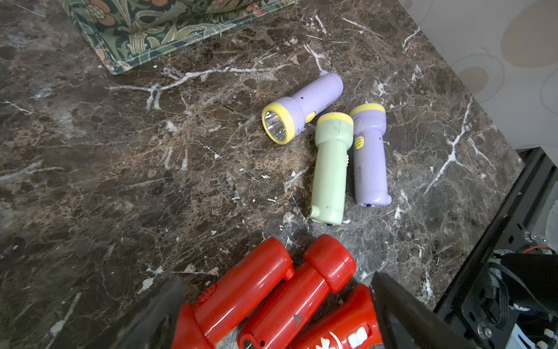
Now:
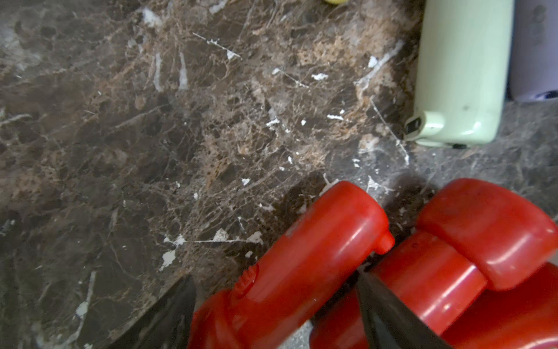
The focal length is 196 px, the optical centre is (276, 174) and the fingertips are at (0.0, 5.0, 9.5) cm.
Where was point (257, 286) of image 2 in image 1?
[215, 297]
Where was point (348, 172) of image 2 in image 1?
[276, 233]
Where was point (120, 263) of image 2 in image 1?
[105, 287]
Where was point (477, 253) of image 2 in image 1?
[324, 272]
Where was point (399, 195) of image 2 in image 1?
[303, 249]
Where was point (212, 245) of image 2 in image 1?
[182, 275]
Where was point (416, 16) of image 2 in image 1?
[315, 155]
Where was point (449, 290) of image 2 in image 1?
[312, 294]
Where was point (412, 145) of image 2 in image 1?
[310, 221]
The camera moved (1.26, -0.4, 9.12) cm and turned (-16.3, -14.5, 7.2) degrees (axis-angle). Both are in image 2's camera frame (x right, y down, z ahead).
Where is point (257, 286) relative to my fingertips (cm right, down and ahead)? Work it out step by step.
Same point in image 1: (215, 297)
Lens distortion: small
With the camera's turn undone = (215, 297) rotated by (16.3, 14.5, -7.2) degrees = (281, 229)
Shift in y = 229 - 286 = -57 px
Pixels from centre = 229 - 174 = 55 px
Depth = (focal length · move down - pixels from centre · move ahead) / shift = (196 · (-0.4) - 55 · 9.12) / (-57) = (-78.4 - 501.6) / (-57) = -580 / (-57) = 10.2 cm
Right of the camera ≈ -1.0 cm
Down from the camera ≈ 5.5 cm
Offset = (right, down, depth) - fingertips = (-1.0, 5.5, 10.2) - (0.0, 5.0, 9.5) = (-1.0, 0.5, 0.7) cm
Between the fingers? yes
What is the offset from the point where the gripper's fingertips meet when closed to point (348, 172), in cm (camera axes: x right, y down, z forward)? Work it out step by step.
Same point in image 1: (276, 233)
Lens distortion: small
With the camera's turn undone = (276, 233) rotated by (16.3, 14.5, -7.2) degrees = (330, 173)
Shift in x = 330 - 348 = -18 px
Pixels from centre = 330 - 276 = 54 px
Depth = (focal length · move right - pixels from centre · move ahead) / shift = (196 · 1.26 - 54 · 9.12) / (-18) = (246.96 - 492.48) / (-18) = -245.52 / (-18) = 13.6 cm
Right of the camera = (x - centre x) · depth / focal length = (348 - 276) · 13.6 / 196 = 5.0 cm
Down from the camera = (y - centre y) · depth / focal length = (172 - 174) · 13.6 / 196 = -0.1 cm
Offset = (right, down, depth) - fingertips = (5.0, -0.1, 13.6) - (0.0, 5.0, 9.5) = (5.0, -5.1, 4.1) cm
Between the fingers? no
